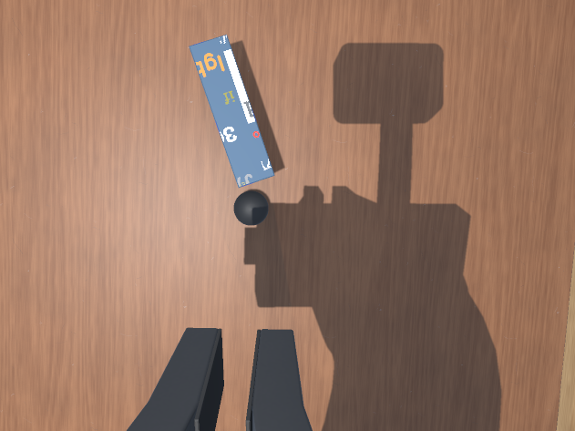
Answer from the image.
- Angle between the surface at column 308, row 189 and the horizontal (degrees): 0 deg
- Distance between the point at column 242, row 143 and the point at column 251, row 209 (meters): 0.07 m
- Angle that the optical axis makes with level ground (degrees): 82 deg
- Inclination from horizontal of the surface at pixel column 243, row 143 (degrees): 0 deg
